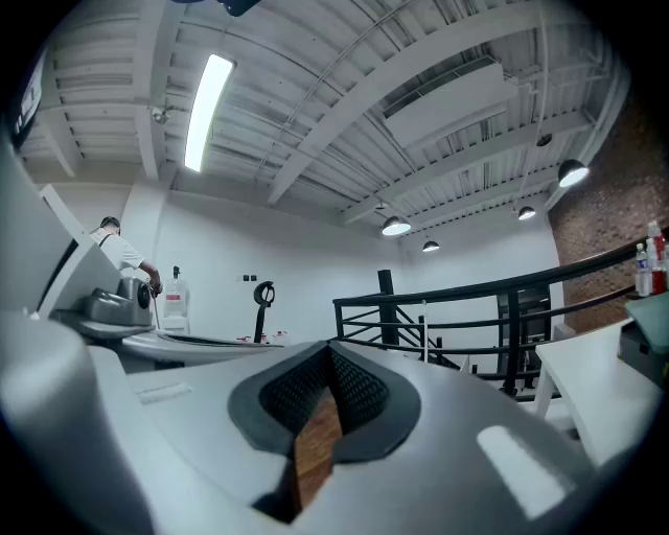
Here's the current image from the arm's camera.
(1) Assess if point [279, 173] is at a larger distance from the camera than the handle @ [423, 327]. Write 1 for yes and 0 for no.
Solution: 1
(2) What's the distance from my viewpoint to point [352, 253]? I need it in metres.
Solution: approximately 3.895 m
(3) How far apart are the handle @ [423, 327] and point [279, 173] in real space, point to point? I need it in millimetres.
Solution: approximately 2701 mm
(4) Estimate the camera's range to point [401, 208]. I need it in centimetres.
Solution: approximately 388.0 cm
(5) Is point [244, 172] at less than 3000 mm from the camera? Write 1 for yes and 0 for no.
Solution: 1
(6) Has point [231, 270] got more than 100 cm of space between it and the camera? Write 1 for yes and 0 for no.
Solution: 1
